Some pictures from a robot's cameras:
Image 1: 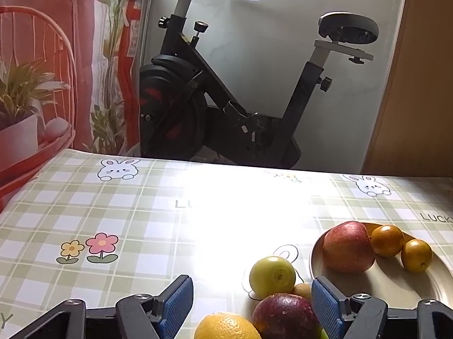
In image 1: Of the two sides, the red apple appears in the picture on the right.
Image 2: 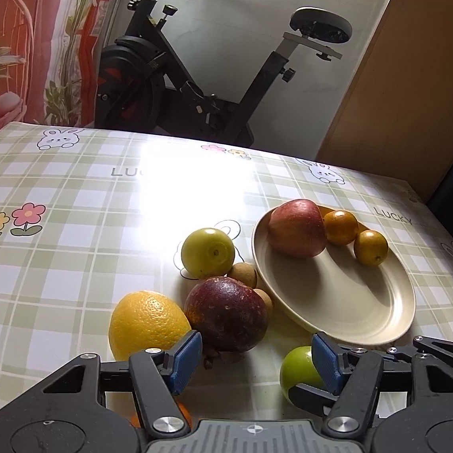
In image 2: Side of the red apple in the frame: right.
